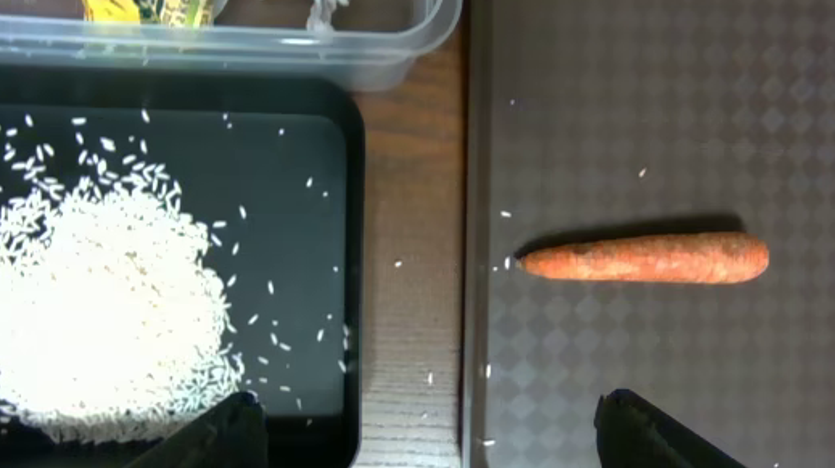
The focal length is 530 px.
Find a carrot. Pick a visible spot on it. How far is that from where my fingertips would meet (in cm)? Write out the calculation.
Where the fingertips would meet: pixel (422, 419), depth ~ 9.5 cm
Carrot: pixel (703, 258), depth ~ 26.4 cm
Forward = object depth - fingertip depth = 26.4 - 9.5 = 16.9 cm
Right of the fingertips ~ 14.1 cm
Down from the fingertips ~ -2.2 cm
Distance = sqrt(forward**2 + right**2 + down**2) = sqrt(16.9**2 + 14.1**2 + (-2.2)**2) = 22.1 cm
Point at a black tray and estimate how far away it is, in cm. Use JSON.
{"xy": [250, 163], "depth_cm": 26.4}
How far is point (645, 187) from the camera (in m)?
0.29
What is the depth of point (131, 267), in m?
0.26
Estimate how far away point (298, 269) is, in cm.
26.8
